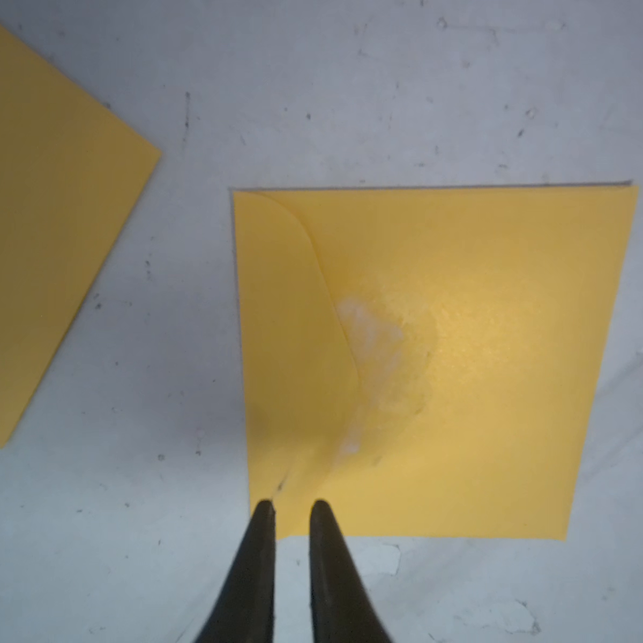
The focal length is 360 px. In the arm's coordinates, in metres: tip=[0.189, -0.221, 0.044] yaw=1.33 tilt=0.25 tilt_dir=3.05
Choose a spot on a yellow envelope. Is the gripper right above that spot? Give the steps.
Yellow envelope: pixel (428, 304)
Spot straight below the gripper: (300, 456)
Error right in the image ~ 0.038 m
Error up in the image ~ 0.050 m
Image right, in the arm's axes = (cos(yaw), sin(yaw)) = (cos(1.33), sin(1.33)) = (0.238, 0.971)
Image up, in the arm's axes = (-sin(yaw), cos(yaw)) = (-0.971, 0.238)
Move = error right * image right + error up * image up = 0.038 * (0.238, 0.971) + 0.050 * (-0.971, 0.238) = (-0.040, 0.049) m
New position = tip + move = (0.189, -0.221) + (-0.040, 0.049) = (0.149, -0.172) m
Length of the move = sqrt((-0.040)**2 + 0.049**2) = 0.063 m
Lined up (within 0.02 m)? 0.063 >= 0.02, so no
